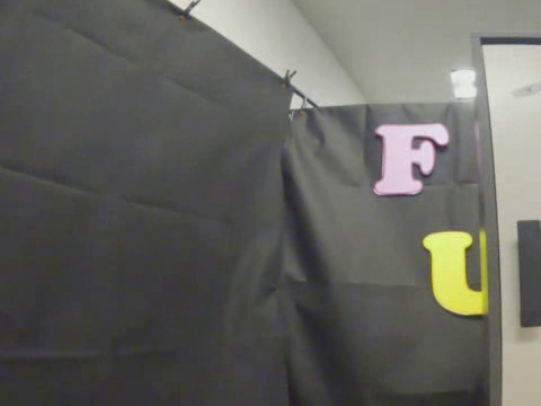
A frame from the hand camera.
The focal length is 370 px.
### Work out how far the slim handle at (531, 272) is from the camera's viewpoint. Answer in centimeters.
32.7 cm.

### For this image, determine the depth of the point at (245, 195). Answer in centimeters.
124.9 cm.

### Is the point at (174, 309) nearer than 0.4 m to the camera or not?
No.

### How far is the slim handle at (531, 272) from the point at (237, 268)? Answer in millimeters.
920 mm.

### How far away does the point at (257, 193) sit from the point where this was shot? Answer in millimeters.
1296 mm.

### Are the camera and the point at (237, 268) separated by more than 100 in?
No.

